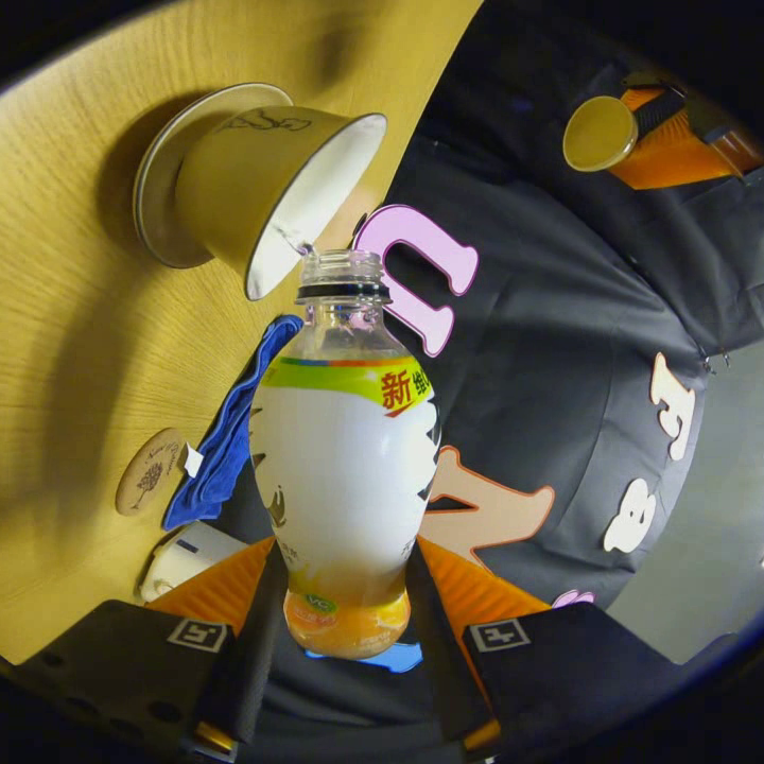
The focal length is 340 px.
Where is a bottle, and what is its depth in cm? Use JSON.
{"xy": [345, 412], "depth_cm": 8.0}
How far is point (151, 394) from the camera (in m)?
0.193
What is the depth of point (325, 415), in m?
0.080
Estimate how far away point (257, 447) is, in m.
0.092
